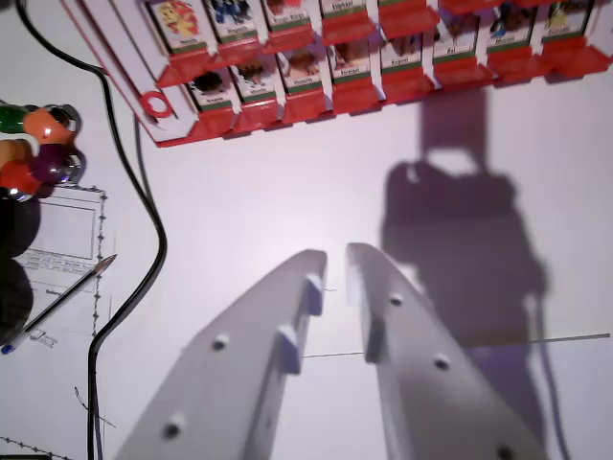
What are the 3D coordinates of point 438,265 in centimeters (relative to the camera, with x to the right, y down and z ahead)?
(9.1, 3.4, 23.2)

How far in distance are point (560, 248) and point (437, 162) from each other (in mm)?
98

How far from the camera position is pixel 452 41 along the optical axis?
0.195 m

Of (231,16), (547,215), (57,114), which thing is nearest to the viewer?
(231,16)

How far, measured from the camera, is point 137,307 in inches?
10.60

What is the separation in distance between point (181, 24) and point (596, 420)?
1.219ft

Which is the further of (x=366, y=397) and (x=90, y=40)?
(x=366, y=397)

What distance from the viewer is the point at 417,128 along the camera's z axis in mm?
228

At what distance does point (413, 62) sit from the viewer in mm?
204

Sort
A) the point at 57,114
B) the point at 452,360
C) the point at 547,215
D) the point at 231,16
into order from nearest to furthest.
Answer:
1. the point at 452,360
2. the point at 231,16
3. the point at 547,215
4. the point at 57,114

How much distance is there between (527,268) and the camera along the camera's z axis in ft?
0.732

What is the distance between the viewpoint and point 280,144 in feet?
0.796

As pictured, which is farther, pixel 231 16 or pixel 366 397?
pixel 366 397

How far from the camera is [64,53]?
25.9 centimetres

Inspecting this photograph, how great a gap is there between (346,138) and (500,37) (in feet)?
0.348

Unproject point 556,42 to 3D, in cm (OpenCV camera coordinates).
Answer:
(14.5, -10.3, 19.3)

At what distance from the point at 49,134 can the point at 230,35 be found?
0.167m

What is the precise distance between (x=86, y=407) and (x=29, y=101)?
0.261 meters

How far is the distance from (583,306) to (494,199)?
91 millimetres

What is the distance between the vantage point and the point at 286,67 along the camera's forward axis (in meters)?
0.206

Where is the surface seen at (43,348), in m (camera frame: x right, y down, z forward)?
(-0.228, 0.113, 0.286)

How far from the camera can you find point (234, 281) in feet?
0.837

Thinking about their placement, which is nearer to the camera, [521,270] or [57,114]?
[521,270]
